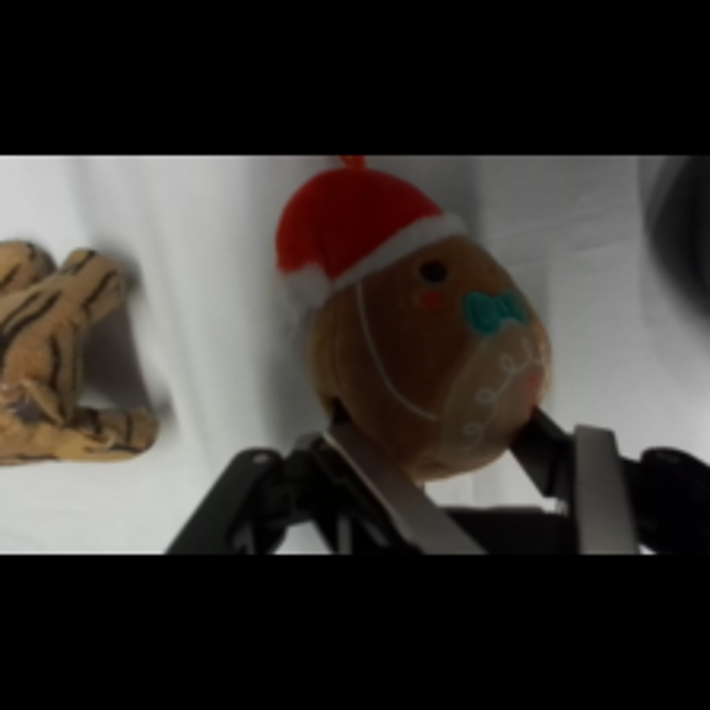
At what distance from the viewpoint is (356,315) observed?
0.395 feet

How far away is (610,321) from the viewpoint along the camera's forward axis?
0.652 ft

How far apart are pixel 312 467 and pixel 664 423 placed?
20.8 centimetres

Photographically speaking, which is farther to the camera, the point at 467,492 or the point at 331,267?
the point at 467,492

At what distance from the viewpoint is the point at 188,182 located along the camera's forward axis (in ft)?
0.587

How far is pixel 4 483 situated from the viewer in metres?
0.207

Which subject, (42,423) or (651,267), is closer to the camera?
(42,423)

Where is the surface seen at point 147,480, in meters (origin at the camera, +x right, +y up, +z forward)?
(-0.114, -0.066, 0.208)

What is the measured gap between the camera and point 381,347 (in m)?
0.117

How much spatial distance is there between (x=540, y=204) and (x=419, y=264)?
4.15 inches

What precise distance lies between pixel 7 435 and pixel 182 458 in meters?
0.086

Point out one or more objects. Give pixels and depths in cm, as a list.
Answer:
- potato (429, 356): 11.3 cm
- striped tiger toy (55, 356): 13.7 cm

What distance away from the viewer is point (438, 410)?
0.371 ft

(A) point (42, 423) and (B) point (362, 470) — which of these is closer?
(B) point (362, 470)

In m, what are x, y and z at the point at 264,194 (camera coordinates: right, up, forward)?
(-0.043, 0.078, 0.181)

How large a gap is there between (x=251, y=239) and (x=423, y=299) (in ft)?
0.347

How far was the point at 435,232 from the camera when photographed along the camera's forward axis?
0.126 metres

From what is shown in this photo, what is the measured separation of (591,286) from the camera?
19.5 cm
